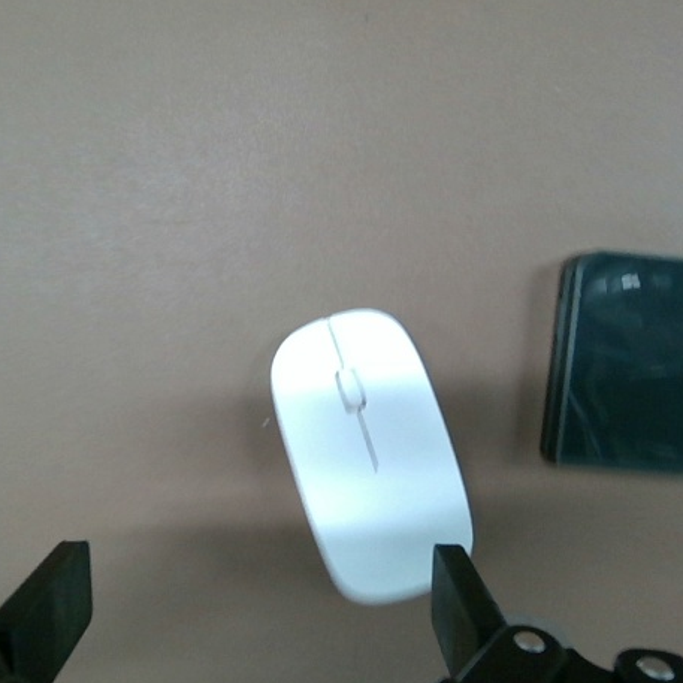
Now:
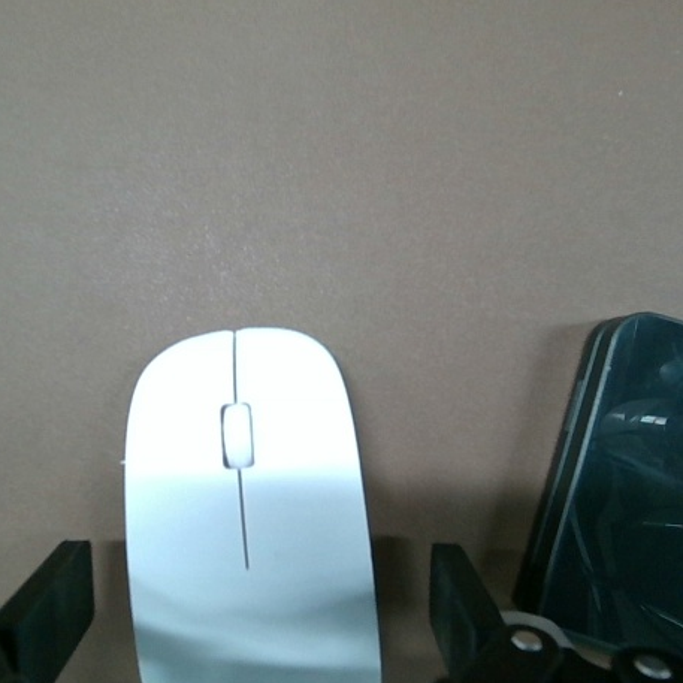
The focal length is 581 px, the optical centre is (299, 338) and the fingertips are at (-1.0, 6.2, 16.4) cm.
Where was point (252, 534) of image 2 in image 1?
[374, 449]
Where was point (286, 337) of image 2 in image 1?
[364, 315]
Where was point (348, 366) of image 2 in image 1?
[405, 325]
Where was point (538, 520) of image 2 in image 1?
[548, 399]
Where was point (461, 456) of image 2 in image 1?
[490, 368]
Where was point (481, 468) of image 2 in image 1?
[505, 373]
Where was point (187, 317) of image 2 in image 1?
[287, 315]
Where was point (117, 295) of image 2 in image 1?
[233, 311]
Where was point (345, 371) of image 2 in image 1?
[407, 330]
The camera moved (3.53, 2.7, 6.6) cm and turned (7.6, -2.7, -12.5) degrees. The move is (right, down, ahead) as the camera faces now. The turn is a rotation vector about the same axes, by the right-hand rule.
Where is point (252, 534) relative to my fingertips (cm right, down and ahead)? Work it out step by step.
In image 1: (374, 449)
Lens distortion: small
Without the rotation = (374, 449) rotated by (-7.6, 2.7, 12.5) degrees = (370, 549)
Parallax in x = 370 - 252 = 118 px
Pixels from centre = 370 - 299 = 71 px
Depth = (focal length * move right - pixels from centre * move ahead) / parallax = (581 * 3.53 - 71 * 6.6) / 118 = (2050.93 - 468.6) / 118 = 1582.33 / 118 = 13.4 cm
Right of the camera = (x - centre x) * depth / focal length = (252 - 299) * 13.4 / 581 = -1.1 cm
Down from the camera = (y - centre y) * depth / focal length = (534 - 338) * 13.4 / 581 = 4.5 cm
Offset = (right, down, depth) - fingertips = (-1.1, 4.5, 13.4) - (-1.0, 6.2, 16.4) = (-0.1, -1.7, -3.0) cm
Between the fingers? no
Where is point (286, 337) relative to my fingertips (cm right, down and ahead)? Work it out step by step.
In image 1: (364, 315)
Lens distortion: small
Without the rotation = (364, 315) rotated by (-7.6, 2.7, 12.5) degrees = (387, 410)
Parallax in x = 387 - 286 = 101 px
Pixels from centre = 387 - 299 = 88 px
Depth = (focal length * move right - pixels from centre * move ahead) / parallax = (581 * 3.53 - 88 * 6.6) / 101 = (2050.93 - 580.8) / 101 = 1470.13 / 101 = 14.6 cm
Right of the camera = (x - centre x) * depth / focal length = (286 - 299) * 14.6 / 581 = -0.3 cm
Down from the camera = (y - centre y) * depth / focal length = (337 - 338) * 14.6 / 581 = 0.0 cm
Offset = (right, down, depth) - fingertips = (-0.3, 0.0, 14.6) - (-1.0, 6.2, 16.4) = (0.7, -6.2, -1.8) cm
Between the fingers? no
